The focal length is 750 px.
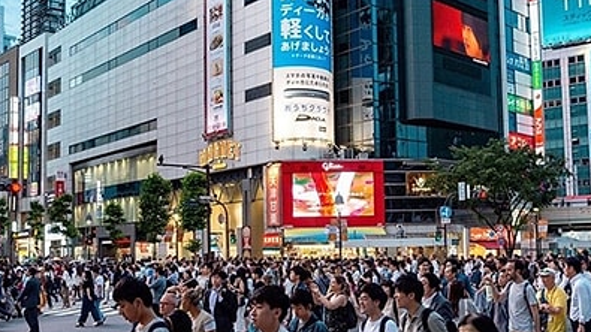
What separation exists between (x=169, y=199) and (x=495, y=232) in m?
27.5

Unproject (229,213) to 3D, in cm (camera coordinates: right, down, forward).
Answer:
(-496, 358, 5717)

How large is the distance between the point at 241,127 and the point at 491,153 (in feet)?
58.8

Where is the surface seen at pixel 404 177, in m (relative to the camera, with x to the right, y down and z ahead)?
(7.78, 0.80, 53.11)

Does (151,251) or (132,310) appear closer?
(132,310)

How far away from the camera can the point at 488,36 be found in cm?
6201

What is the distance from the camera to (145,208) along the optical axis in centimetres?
5772

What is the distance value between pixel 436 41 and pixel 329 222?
16.7 m

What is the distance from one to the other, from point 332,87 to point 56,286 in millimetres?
27017

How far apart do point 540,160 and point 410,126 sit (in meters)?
9.72

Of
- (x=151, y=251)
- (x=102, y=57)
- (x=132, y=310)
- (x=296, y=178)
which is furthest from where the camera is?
(x=102, y=57)

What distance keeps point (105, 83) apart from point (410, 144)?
110 feet

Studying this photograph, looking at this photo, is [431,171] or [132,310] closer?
[132,310]

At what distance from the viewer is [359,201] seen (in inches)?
1996

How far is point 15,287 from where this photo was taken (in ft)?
89.2

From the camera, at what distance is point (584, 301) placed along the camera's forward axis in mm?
9307

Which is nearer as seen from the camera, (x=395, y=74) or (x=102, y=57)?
(x=395, y=74)

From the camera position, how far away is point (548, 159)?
51.6 m

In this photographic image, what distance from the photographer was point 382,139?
177 feet

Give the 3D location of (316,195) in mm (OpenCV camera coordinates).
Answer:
(1409, 1954, 50196)

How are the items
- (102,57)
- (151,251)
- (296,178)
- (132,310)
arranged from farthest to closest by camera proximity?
(102,57) → (151,251) → (296,178) → (132,310)

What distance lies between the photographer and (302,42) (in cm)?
5062

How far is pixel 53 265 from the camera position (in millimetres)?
35832
